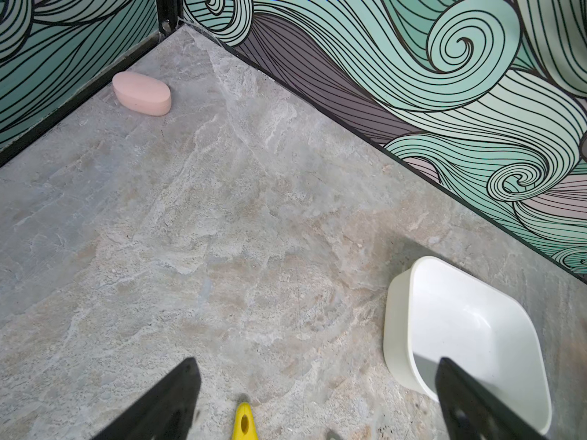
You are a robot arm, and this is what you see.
### Along the approach axis only, how far from the fingertips to the pink oval block seen at (143, 94) in cm?
27.6 centimeters

### In image terms, is the pink oval block seen at (143, 94) left of the end effector?
yes

### For the gripper to line up with the pink oval block seen at (143, 94), what vertical move in the tool frame is needed in cm?
8.6 centimeters up

